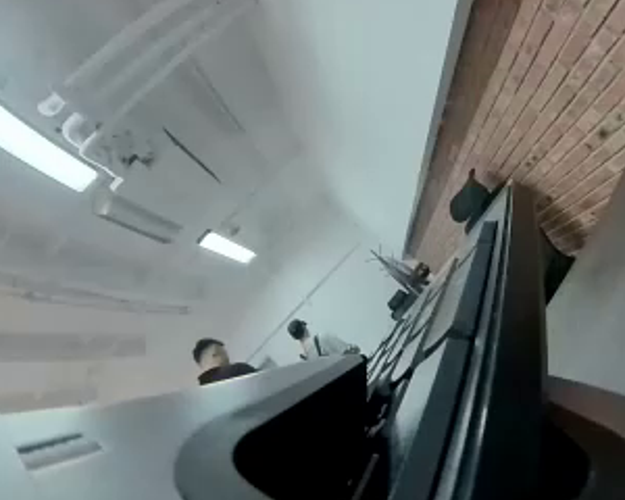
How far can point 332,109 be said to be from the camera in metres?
1.987

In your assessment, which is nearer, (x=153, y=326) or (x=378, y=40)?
(x=378, y=40)

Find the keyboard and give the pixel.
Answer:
(455, 373)

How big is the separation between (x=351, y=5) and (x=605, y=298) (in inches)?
49.37

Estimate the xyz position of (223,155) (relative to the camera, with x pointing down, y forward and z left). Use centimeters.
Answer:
(-84.9, 289.8, 84.1)

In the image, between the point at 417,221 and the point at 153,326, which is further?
the point at 153,326

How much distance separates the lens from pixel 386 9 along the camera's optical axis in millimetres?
866

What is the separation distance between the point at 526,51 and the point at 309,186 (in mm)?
3722

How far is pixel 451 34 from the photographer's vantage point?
0.747 metres

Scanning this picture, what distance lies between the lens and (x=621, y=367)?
0.244 meters

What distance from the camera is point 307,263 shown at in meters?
4.743

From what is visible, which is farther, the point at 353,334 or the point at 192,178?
the point at 353,334

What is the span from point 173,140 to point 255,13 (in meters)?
1.015

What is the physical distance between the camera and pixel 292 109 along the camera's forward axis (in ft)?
8.844

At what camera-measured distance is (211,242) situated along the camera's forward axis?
350.7 cm

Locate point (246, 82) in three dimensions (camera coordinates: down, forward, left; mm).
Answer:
(-1330, 2412, 593)

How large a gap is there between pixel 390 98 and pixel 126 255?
2988 millimetres

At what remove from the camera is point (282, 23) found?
155.7cm
